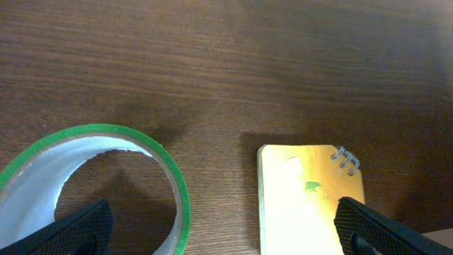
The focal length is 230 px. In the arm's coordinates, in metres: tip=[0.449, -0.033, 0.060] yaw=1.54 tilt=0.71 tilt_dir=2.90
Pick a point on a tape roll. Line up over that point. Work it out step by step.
Tape roll: at (35, 176)
Spot straight below the gripper: (207, 197)
Gap right in the image: about -0.090 m
Gap up in the image: about 0.012 m
Image right, in the arm's axes = (cos(yaw), sin(yaw)) = (cos(1.54), sin(1.54)) = (0.031, 1.000)
Image up, in the arm's axes = (-sin(yaw), cos(yaw)) = (-1.000, 0.031)
Move = gap right * image right + gap up * image up = -0.090 * (0.031, 1.000) + 0.012 * (-1.000, 0.031) = (-0.015, -0.090) m
Target = tip + move = (0.449, -0.033) + (-0.015, -0.090) = (0.434, -0.123) m
Distance to move = sqrt((-0.015)^2 + (-0.090)^2) = 0.091 m
Already lined up (within 0.02 m)? 0.091 >= 0.02, so no
